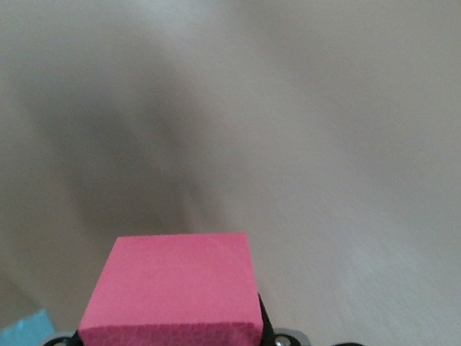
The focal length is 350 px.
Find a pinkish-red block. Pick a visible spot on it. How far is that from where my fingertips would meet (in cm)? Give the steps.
Where the fingertips would meet: pixel (180, 308), depth ≈ 16.4 cm
Pinkish-red block: pixel (172, 323), depth ≈ 11.3 cm
Forward = object depth - fingertip depth = 11.3 - 16.4 = -5.1 cm
Right of the fingertips ≈ 0.1 cm
Down from the fingertips ≈ -1.3 cm
Total distance = √(forward² + right² + down²) = √((-5.1)² + 0.1² + (-1.3)²) = 5.3 cm
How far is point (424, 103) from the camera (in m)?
0.254
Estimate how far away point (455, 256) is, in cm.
24.7
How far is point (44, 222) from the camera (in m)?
0.293
